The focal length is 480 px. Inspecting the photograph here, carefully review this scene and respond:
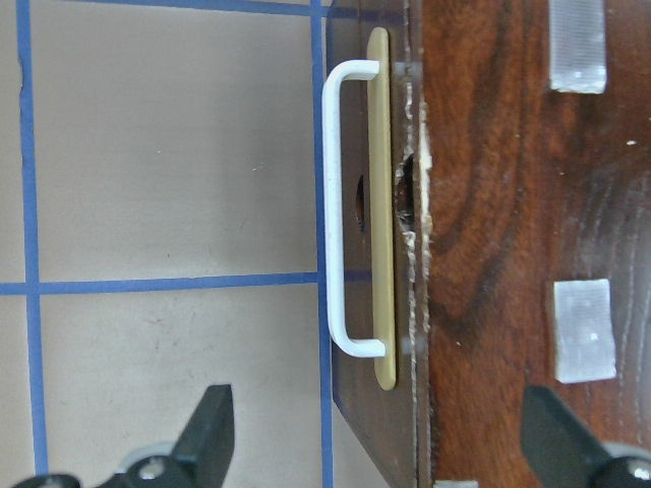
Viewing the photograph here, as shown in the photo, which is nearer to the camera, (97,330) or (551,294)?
(551,294)

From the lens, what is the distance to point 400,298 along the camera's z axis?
25.3cm

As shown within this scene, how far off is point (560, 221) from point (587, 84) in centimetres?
7.0

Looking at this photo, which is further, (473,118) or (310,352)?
(310,352)

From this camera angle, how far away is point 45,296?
384 millimetres

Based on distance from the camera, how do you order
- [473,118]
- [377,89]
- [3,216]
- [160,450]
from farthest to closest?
1. [160,450]
2. [3,216]
3. [377,89]
4. [473,118]

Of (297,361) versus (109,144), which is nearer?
(109,144)

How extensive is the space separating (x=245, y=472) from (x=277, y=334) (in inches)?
4.95

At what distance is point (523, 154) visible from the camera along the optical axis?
0.234 meters

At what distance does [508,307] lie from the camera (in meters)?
0.235

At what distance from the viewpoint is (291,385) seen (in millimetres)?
430

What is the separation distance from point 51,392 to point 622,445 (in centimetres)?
40.8

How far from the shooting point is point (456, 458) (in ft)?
0.759

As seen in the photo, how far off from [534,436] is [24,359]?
1.304 feet

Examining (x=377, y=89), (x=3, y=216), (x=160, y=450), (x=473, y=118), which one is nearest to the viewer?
(x=473, y=118)

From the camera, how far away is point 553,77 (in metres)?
0.235

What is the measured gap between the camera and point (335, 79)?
26.5 cm

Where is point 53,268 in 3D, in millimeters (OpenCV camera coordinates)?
(-227, 21, 384)

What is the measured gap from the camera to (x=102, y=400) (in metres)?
0.396

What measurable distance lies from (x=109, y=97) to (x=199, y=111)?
0.072 m

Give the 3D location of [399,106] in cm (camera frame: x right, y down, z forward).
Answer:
(3.4, -7.1, 24.7)

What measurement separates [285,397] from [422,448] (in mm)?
216

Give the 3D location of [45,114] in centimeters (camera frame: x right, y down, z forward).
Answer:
(-23.0, -10.3, 37.8)
